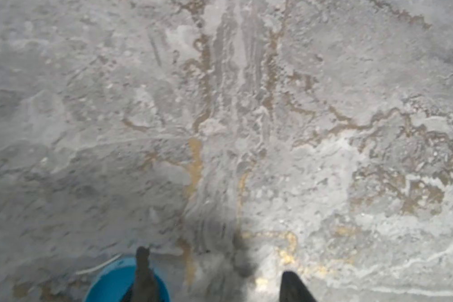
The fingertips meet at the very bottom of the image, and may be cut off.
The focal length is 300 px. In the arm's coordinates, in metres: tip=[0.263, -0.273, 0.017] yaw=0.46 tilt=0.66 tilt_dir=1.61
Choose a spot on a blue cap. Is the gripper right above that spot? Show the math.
Blue cap: at (101, 299)
Where the gripper would land: (212, 279)
Gap right in the image ≈ -0.035 m
Gap up in the image ≈ -0.001 m
Image right, in the arm's axes = (cos(yaw), sin(yaw)) = (cos(0.46), sin(0.46)) = (0.896, 0.444)
Image up, in the arm's axes = (-sin(yaw), cos(yaw)) = (-0.444, 0.896)
Move = gap right * image right + gap up * image up = -0.035 * (0.896, 0.444) + (-0.001) * (-0.444, 0.896) = (-0.031, -0.016) m
New position = tip + move = (0.263, -0.273) + (-0.031, -0.016) = (0.232, -0.289) m
Length of the move = sqrt((-0.031)^2 + (-0.016)^2) = 0.035 m
Lined up (within 0.02 m)? 0.035 >= 0.02, so no
